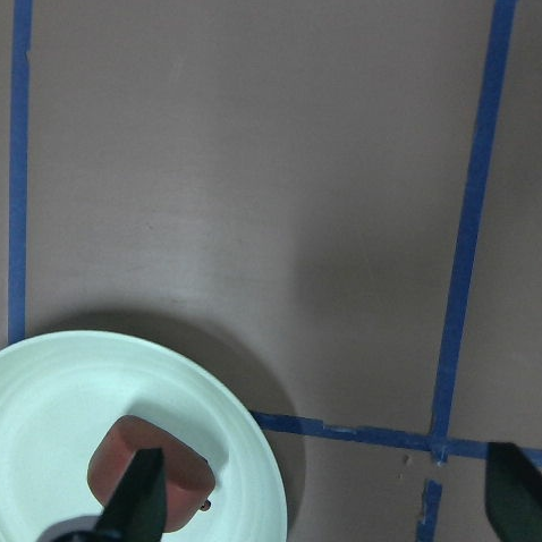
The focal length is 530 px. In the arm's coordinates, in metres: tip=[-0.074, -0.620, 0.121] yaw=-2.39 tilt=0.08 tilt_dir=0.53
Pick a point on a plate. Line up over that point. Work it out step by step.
Plate: pixel (22, 425)
Spot straight below the gripper: (323, 355)
Offset right in the picture ≈ -0.172 m
Offset up in the picture ≈ -0.039 m
Picture right, in the arm's axes = (cos(yaw), sin(yaw)) = (cos(-2.39), sin(-2.39)) = (-0.731, -0.683)
Picture up, in the arm's axes = (-sin(yaw), cos(yaw)) = (0.683, -0.731)
Move = offset right × picture right + offset up × picture up = -0.172 × (-0.731, -0.683) + (-0.039) × (0.683, -0.731) = (0.099, 0.146) m
Goal = tip + move = (-0.074, -0.620) + (0.099, 0.146) = (0.025, -0.474) m
Length of the move = √(0.099² + 0.146²) = 0.176 m
Lined up to begin with (within 0.02 m)? 0.176 ≥ 0.02, so no
